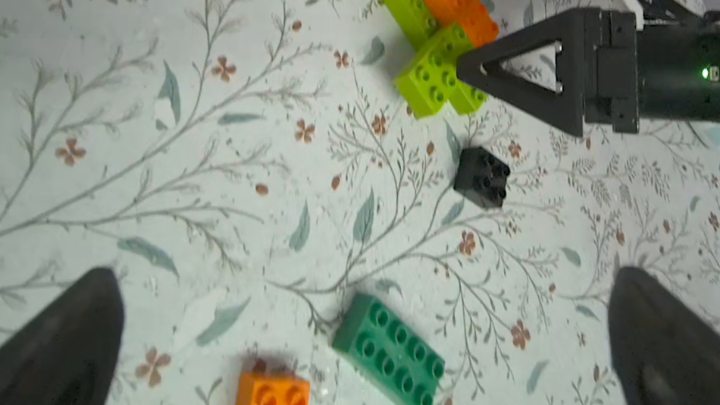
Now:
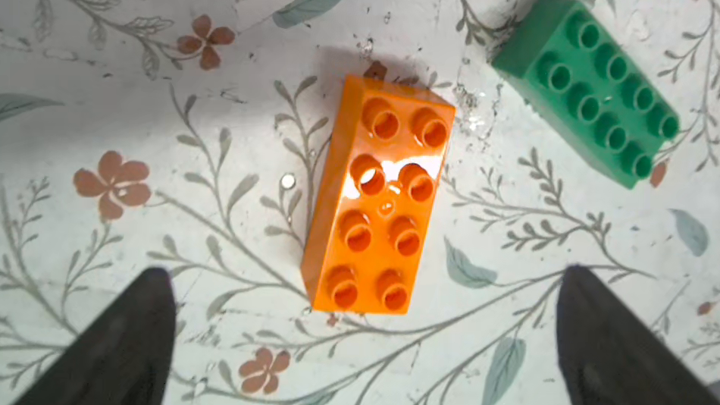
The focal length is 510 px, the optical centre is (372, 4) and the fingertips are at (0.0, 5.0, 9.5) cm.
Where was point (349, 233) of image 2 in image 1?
out of view
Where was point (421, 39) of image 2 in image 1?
[287, 337]
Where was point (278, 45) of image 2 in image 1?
[198, 359]
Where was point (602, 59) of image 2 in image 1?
[392, 331]
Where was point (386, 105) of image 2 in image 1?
[269, 388]
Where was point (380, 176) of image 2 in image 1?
out of view
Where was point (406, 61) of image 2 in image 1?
[278, 355]
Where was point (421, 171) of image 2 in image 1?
out of view
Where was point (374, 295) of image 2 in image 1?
out of view
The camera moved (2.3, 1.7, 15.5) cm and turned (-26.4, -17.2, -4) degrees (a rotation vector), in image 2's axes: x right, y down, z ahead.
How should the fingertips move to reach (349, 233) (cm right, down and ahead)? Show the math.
In image 1: out of view, so can't triangulate
Estimated depth ≈ 14.5 cm
Right of the camera ≈ -0.7 cm
Down from the camera ≈ 6.1 cm
From the fingertips = (right, down, depth) - fingertips = (-0.7, 6.1, 14.5) - (0.0, 5.0, 9.5) = (-0.7, 1.1, 5.0) cm
Between the fingers? no
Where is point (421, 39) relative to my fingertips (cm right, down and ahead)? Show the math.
In image 1: (287, 337)
Lens distortion: small, but non-square pixels can throw off triangulation
Estimated depth ≈ 17.1 cm
Right of the camera = (x - centre x) · depth / focal length = (421 - 372) · 17.1 / 510 = 1.6 cm
Down from the camera = (y - centre y) · depth / focal length = (39 - 4) · 17.1 / 510 = 1.2 cm
From the fingertips = (right, down, depth) - fingertips = (1.6, 1.2, 17.1) - (0.0, 5.0, 9.5) = (1.6, -3.8, 7.6) cm
Between the fingers? no
